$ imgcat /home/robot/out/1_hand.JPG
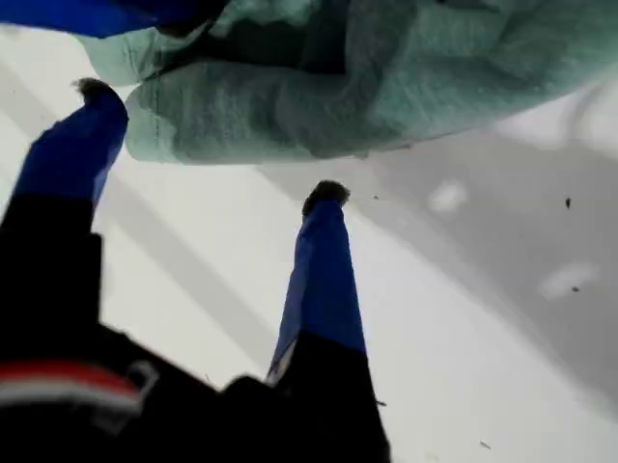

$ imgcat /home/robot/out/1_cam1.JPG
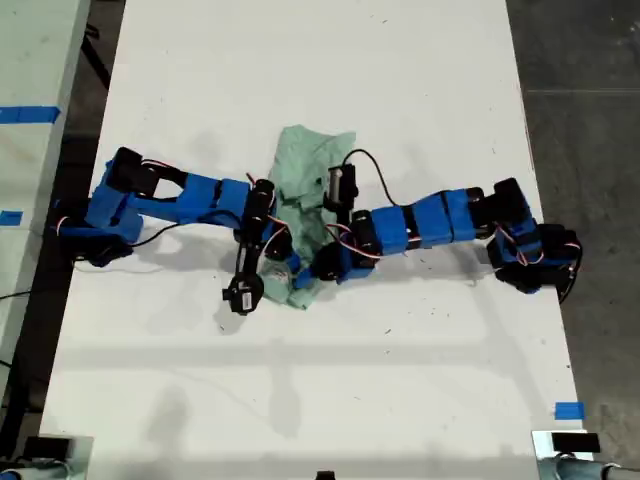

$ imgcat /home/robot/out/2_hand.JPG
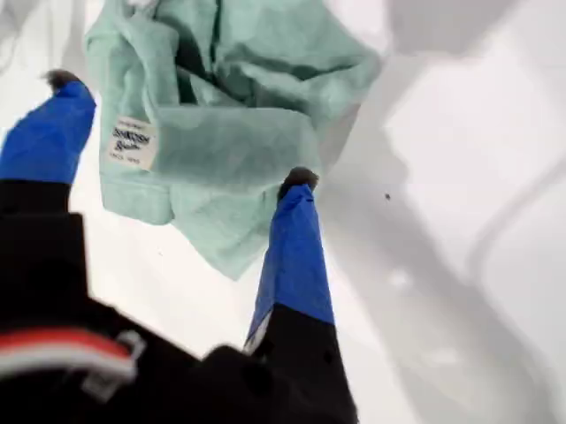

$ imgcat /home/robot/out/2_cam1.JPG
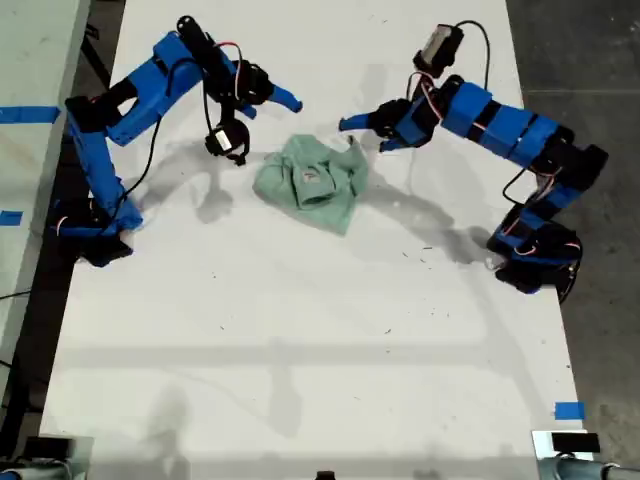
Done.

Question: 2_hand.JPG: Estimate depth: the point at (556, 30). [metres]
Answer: 0.185 meters.

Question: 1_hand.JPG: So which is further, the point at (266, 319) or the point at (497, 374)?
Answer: The point at (266, 319).

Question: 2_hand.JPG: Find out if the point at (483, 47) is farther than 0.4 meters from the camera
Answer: No.

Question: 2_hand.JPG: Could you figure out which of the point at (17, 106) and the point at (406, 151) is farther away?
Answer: The point at (17, 106).

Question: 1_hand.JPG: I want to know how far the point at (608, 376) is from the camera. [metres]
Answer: 0.165 meters.

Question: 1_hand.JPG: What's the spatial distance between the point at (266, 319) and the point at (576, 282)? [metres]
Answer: 0.142 meters.

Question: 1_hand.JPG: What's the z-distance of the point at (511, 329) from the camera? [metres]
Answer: 0.173 meters.

